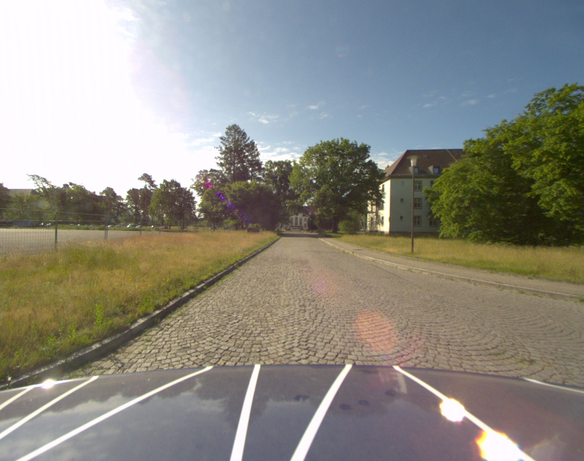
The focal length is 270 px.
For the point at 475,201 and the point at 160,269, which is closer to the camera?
the point at 160,269

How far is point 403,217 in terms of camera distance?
57094mm

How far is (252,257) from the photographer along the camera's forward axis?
1500cm

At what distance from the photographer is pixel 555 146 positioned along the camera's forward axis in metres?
19.3

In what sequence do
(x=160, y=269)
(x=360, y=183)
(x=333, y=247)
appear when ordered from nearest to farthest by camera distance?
(x=160, y=269) < (x=333, y=247) < (x=360, y=183)

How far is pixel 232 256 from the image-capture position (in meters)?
12.7

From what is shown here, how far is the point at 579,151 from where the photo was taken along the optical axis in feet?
60.6

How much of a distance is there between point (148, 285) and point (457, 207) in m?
22.2

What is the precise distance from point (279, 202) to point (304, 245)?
3168cm

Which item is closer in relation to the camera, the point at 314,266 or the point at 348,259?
the point at 314,266

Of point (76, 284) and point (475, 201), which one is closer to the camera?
point (76, 284)

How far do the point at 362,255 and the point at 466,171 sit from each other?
13414mm

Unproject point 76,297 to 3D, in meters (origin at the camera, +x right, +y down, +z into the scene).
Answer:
(-3.91, 1.21, 4.42)

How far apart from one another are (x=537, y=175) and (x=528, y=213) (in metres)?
6.53

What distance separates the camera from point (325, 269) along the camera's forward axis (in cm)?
1118

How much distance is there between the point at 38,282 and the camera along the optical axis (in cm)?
580

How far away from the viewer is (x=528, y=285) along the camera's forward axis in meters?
9.02

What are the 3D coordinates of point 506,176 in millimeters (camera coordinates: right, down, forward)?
(17611, -4553, 25117)

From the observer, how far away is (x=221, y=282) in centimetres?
815

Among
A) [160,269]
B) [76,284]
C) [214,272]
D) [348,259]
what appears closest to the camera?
[76,284]

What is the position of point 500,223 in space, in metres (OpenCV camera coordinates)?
(17.12, -0.57, 25.08)

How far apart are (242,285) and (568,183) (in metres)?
20.8

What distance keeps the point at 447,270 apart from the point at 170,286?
10541 millimetres
